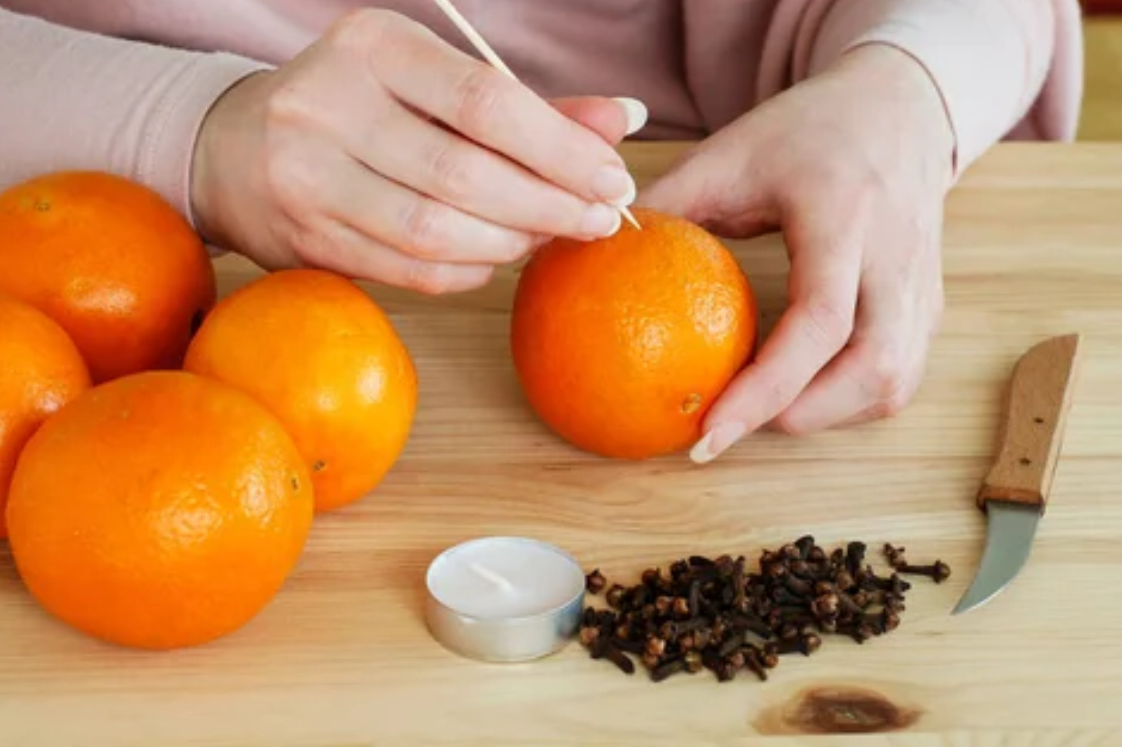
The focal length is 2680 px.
Judging from the image, how far is the tea light candle @ (504, 597) from the kitchen knife @ (1022, 464)? Tell me briefly.
Answer: About 15.3 cm.
wondering how long the pile of clove @ (748, 607) is
Tell me briefly.
Answer: Best guess, 9.3 cm.
How about the kitchen knife @ (1022, 464), does it exceed 4 cm across? Write 1 for yes and 0 for no.
Answer: 0
To grasp the tea light candle @ (504, 597), what opening width is needed? Tell me briefly.
Answer: roughly 3.9 cm
Camera distance of the tea light candle @ (504, 597)? Tell me briefly.
Answer: It's 67.1 cm away.
The orange fruit @ (158, 511) less wide than 3 cm? Write 1 for yes and 0 for no.
Answer: 0
